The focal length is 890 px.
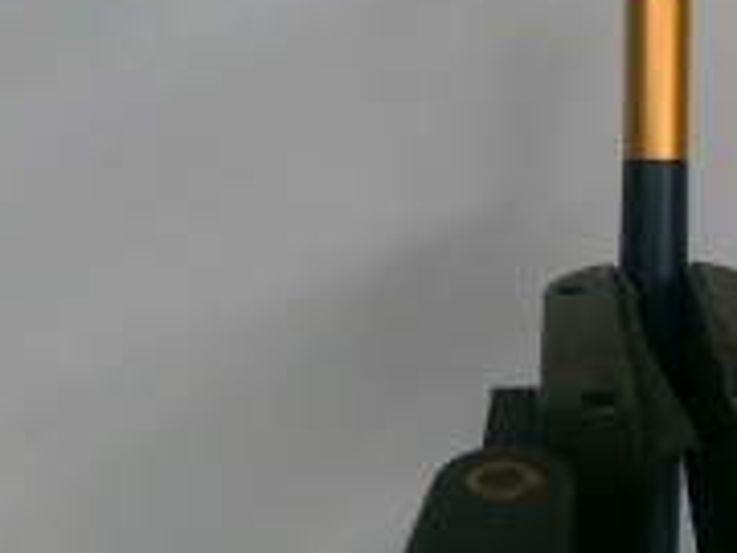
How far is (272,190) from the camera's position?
14.2 cm

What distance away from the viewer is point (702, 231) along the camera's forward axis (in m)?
0.132

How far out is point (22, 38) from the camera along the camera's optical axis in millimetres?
148

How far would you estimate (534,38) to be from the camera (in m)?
0.136

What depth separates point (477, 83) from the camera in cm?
13.7

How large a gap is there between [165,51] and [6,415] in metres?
0.060

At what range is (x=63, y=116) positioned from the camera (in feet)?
0.483

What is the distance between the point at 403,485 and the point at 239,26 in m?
0.075

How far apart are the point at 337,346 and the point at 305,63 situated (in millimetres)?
44

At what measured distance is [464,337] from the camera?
0.452 feet

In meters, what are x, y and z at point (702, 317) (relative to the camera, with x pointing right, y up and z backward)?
(0.033, -0.004, -0.083)

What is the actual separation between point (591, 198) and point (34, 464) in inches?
3.71

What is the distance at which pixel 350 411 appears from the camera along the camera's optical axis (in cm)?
14.0

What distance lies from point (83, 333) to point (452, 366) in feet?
0.184

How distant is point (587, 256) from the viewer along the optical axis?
0.135 metres

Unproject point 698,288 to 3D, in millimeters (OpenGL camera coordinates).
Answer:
(34, -1, -87)

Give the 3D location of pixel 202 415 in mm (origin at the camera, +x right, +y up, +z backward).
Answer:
(-24, -21, -144)
